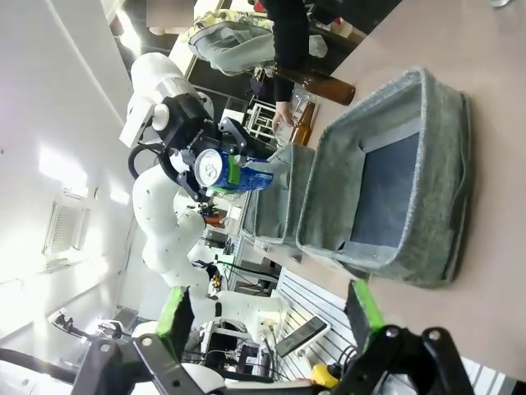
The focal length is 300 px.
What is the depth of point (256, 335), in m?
1.04
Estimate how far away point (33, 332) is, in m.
2.23
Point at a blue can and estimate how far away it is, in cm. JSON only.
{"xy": [216, 168], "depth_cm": 39.7}
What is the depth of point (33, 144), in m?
1.90
